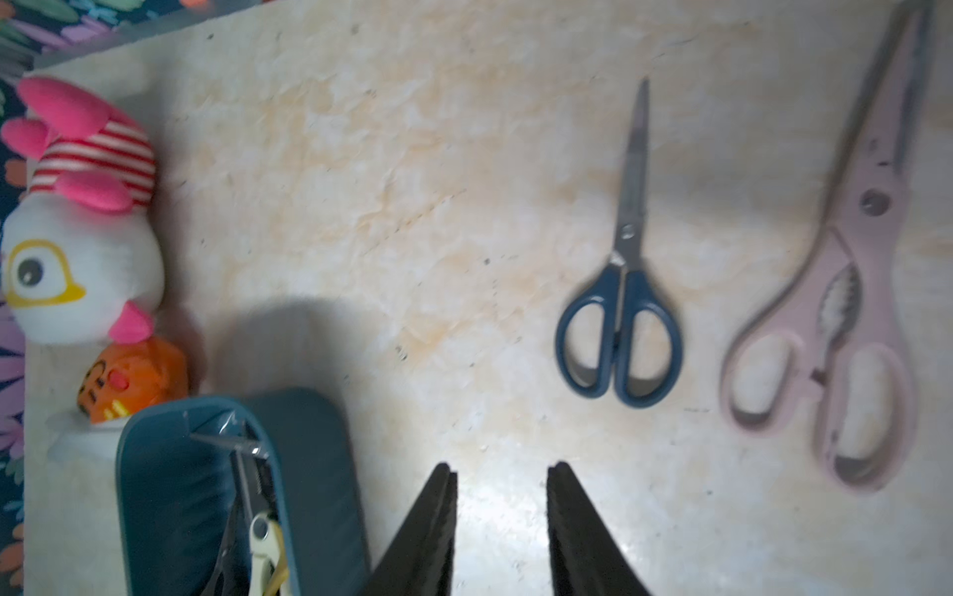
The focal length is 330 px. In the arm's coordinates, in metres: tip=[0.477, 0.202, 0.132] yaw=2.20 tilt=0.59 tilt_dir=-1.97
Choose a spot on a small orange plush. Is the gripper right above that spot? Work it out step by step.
Small orange plush: pixel (137, 375)
Where the gripper would land: (546, 388)
Offset right in the picture ~ -0.310 m
Offset up in the picture ~ -0.006 m, after correcting for the viewing angle (in raw pixels, the point is above the landing spot)
Picture right, in the arm's axes = (cos(yaw), sin(yaw)) = (cos(2.20), sin(2.20)) = (-0.589, 0.808)
Picture up, in the arm's axes = (-sin(yaw), cos(yaw)) = (-0.808, -0.589)
Move = offset right * picture right + offset up * picture up = -0.310 * (-0.589, 0.808) + (-0.006) * (-0.808, -0.589) = (0.187, -0.247) m
Goal = tip + move = (0.477, 0.202) + (0.187, -0.247) = (0.664, -0.045) m
Distance to move = sqrt(0.187**2 + (-0.247)**2) = 0.310 m
Lined up (within 0.02 m)? 0.310 >= 0.02, so no
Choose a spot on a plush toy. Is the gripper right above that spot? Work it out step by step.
Plush toy: pixel (97, 303)
Where the gripper would land: (546, 388)
Offset right in the picture ~ -0.324 m
Offset up in the picture ~ 0.048 m
Picture right, in the arm's axes = (cos(yaw), sin(yaw)) = (cos(2.20), sin(2.20)) = (-0.589, 0.808)
Picture up, in the arm's axes = (-sin(yaw), cos(yaw)) = (-0.808, -0.589)
Move = offset right * picture right + offset up * picture up = -0.324 * (-0.589, 0.808) + 0.048 * (-0.808, -0.589) = (0.152, -0.290) m
Goal = tip + move = (0.477, 0.202) + (0.152, -0.290) = (0.629, -0.088) m
Distance to move = sqrt(0.152**2 + (-0.290)**2) = 0.327 m
Lined up (within 0.02 m)? 0.327 >= 0.02, so no
